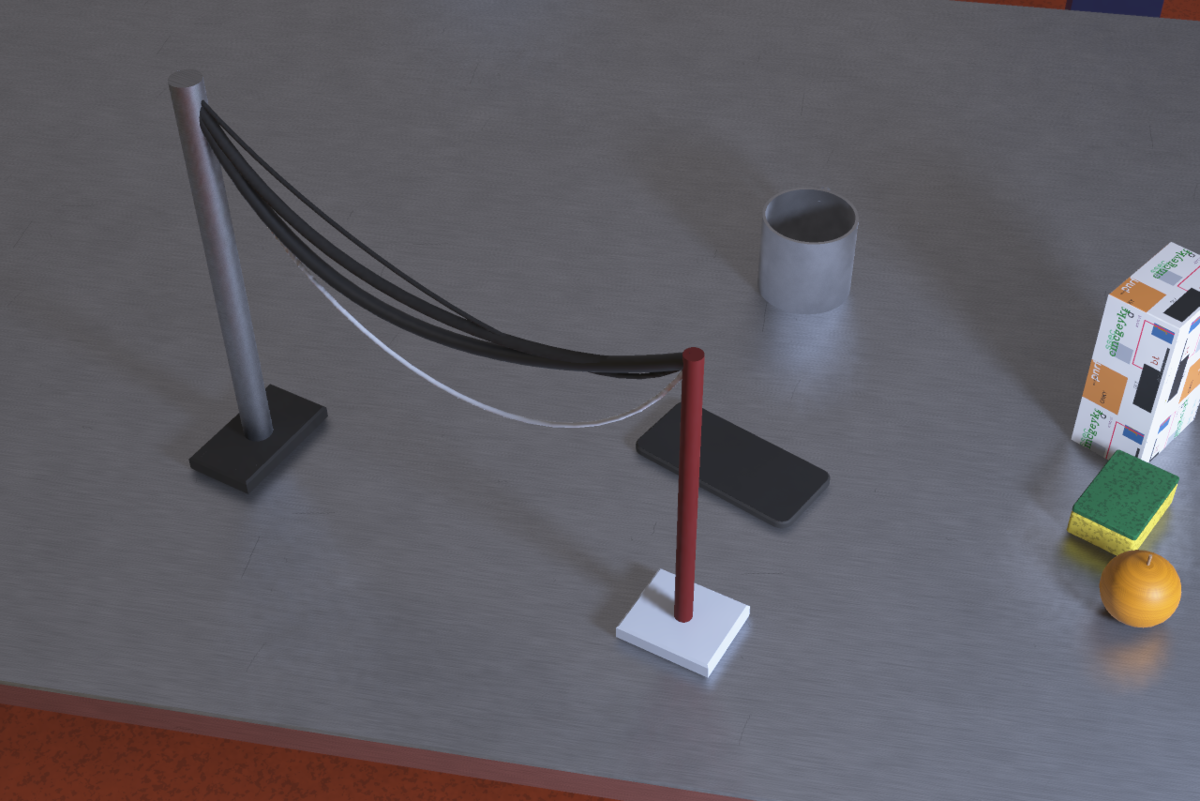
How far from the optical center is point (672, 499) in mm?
1394

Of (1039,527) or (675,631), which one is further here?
(1039,527)

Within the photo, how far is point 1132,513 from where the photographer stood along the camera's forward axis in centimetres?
133.5

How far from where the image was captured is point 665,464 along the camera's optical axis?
4.648ft

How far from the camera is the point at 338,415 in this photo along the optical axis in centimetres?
147.5

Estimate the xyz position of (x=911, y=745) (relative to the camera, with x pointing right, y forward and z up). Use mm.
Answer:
(230, 1206, -254)

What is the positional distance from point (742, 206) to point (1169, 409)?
507 millimetres

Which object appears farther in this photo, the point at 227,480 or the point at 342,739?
the point at 227,480

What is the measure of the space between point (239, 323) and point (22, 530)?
259 mm

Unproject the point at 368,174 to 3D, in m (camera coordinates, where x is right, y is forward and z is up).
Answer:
(-0.248, 1.754, 0.242)

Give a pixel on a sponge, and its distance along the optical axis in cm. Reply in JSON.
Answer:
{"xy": [1122, 504], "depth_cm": 134.2}

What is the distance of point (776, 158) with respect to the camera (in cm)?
177.0

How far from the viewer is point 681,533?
120.8 cm

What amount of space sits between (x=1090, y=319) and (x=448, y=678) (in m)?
0.724

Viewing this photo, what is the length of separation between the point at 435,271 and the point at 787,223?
1.156ft

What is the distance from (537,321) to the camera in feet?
5.152

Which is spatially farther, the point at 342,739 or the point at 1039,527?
the point at 1039,527

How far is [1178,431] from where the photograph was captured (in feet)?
4.735
